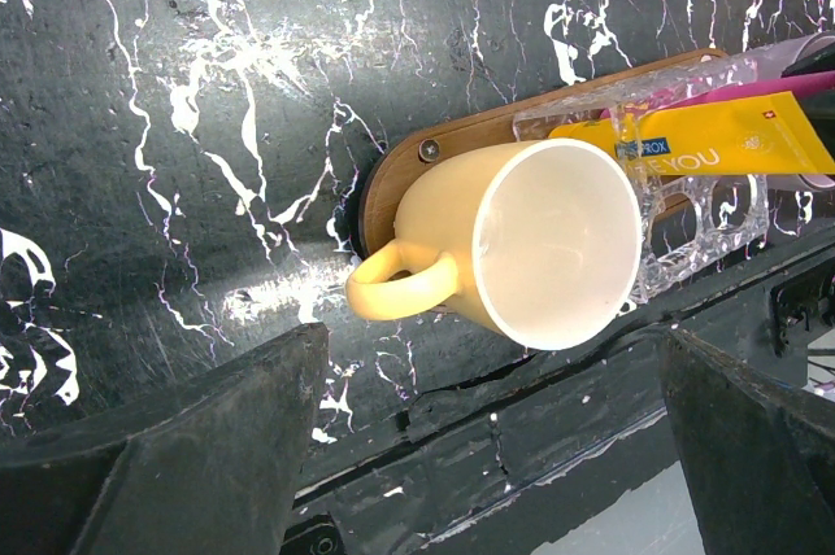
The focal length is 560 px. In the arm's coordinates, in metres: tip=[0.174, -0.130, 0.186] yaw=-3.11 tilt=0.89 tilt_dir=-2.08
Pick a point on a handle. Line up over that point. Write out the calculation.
Handle: at (382, 298)
Spot straight below the gripper: (412, 304)
Gap right in the picture ≈ -0.009 m
Gap up in the picture ≈ 0.002 m
Picture right, in the arm's axes = (cos(yaw), sin(yaw)) = (cos(-3.11), sin(-3.11)) = (-1.000, -0.032)
Picture up, in the arm's axes = (-sin(yaw), cos(yaw)) = (0.032, -1.000)
Move = gap right × picture right + gap up × picture up = -0.009 × (-1.000, -0.032) + 0.002 × (0.032, -1.000) = (0.009, -0.002) m
New position = tip + move = (0.174, -0.130) + (0.009, -0.002) = (0.183, -0.132) m
Length of the move = √(0.009² + (-0.002)²) = 0.009 m
Lined up before the move (within 0.02 m)? 0.009 < 0.02, so yes
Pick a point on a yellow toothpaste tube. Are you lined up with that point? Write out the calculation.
Yellow toothpaste tube: at (738, 136)
Spot straight below the gripper: (412, 304)
Gap right in the picture ≈ 0.123 m
Gap up in the picture ≈ 0.060 m
Picture right, in the arm's axes = (cos(yaw), sin(yaw)) = (cos(-3.11), sin(-3.11)) = (-1.000, -0.032)
Picture up, in the arm's axes = (-sin(yaw), cos(yaw)) = (0.032, -1.000)
Move = gap right × picture right + gap up × picture up = 0.123 × (-1.000, -0.032) + 0.060 × (0.032, -1.000) = (-0.121, -0.064) m
New position = tip + move = (0.174, -0.130) + (-0.121, -0.064) = (0.053, -0.194) m
Length of the move = √((-0.121)² + (-0.064)²) = 0.137 m
Lined up (within 0.02 m)? 0.137 ≥ 0.02, so no
